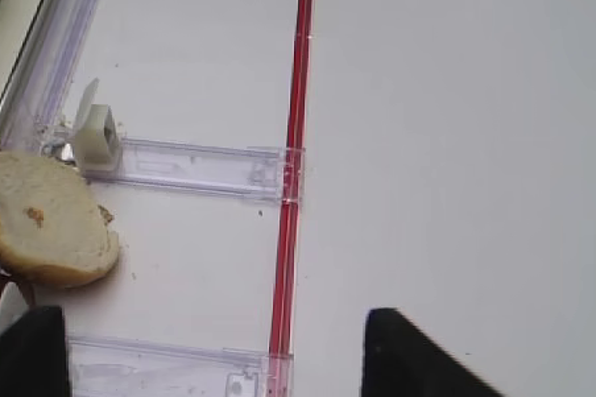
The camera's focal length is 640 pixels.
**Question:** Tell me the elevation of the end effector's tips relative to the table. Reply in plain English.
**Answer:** The tips are 213 mm up.

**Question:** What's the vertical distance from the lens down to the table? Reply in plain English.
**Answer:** It's 330 mm up.

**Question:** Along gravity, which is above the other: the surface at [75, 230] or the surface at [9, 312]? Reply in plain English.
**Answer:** It's the surface at [9, 312].

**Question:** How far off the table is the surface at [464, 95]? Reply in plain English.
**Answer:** Its height is 0 mm.

